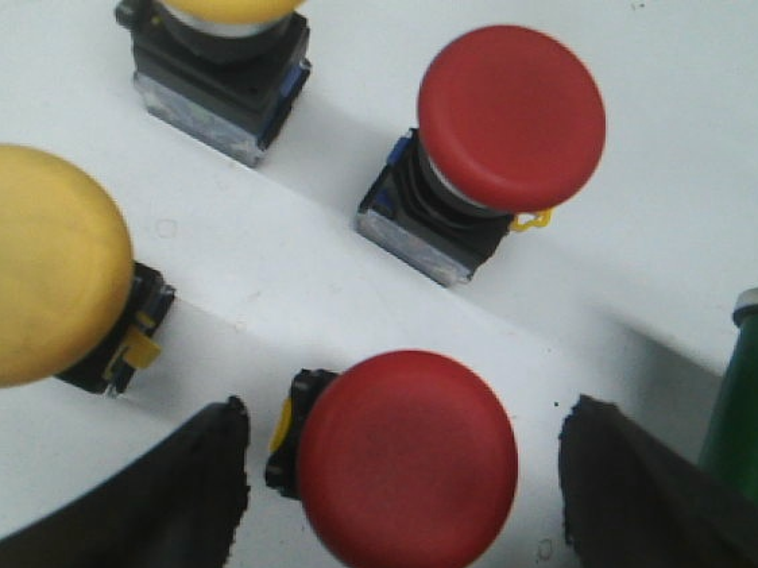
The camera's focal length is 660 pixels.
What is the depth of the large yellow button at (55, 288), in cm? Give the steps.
Actual size ~ 3.5 cm
Endpoints: (55, 155), (55, 374)
Size in the image = 374 - 155 = 219 px
Depth = focal length * actual size / size in the image = 660 * 3.5 / 219 = 10.5 cm
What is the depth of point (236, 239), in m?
0.18
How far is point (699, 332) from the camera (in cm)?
21.8
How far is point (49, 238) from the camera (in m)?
0.10
